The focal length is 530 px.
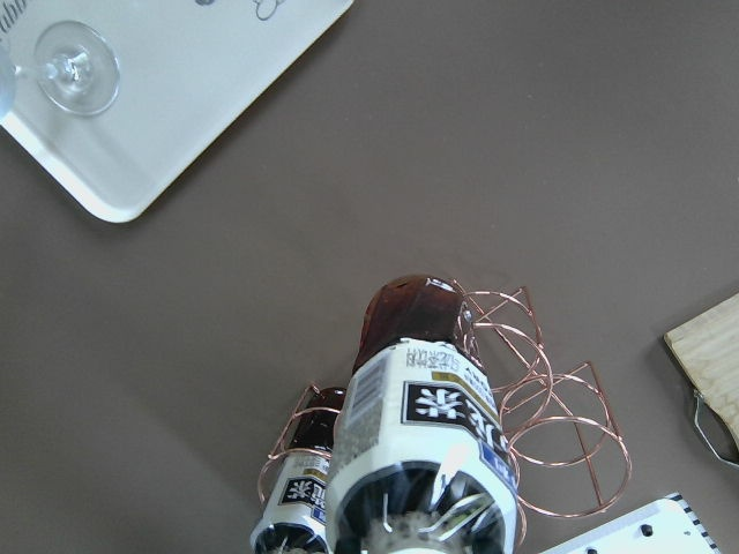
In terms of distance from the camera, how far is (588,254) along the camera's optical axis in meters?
0.45

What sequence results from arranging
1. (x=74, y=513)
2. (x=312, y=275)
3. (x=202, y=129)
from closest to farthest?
1. (x=202, y=129)
2. (x=312, y=275)
3. (x=74, y=513)

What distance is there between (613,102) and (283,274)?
0.30 meters

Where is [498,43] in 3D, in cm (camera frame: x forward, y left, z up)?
(39.4, -9.4, 17.1)

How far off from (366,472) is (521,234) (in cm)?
32.5

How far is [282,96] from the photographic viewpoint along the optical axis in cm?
42.1

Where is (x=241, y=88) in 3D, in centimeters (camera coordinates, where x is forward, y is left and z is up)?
(41.9, 10.1, 14.7)

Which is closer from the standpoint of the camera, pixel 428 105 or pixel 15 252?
pixel 428 105

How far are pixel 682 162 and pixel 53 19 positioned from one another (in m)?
0.50

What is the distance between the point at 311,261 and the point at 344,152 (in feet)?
0.33

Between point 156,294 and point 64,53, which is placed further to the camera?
point 156,294

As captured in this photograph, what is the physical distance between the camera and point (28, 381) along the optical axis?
0.55 metres

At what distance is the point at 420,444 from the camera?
16.4 centimetres

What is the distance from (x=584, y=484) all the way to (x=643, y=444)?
0.07 meters

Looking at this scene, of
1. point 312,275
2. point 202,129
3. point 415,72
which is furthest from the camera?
point 312,275

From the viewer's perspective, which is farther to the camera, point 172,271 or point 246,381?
point 246,381

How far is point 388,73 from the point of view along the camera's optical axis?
1.339 ft

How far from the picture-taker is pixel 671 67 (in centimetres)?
39.0

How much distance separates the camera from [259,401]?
53.2 centimetres

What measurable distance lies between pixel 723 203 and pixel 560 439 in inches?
10.02

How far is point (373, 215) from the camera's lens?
45.1 centimetres

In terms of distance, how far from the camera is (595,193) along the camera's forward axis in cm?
42.8

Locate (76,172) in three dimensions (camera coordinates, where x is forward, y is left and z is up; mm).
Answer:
(458, 253, 88)
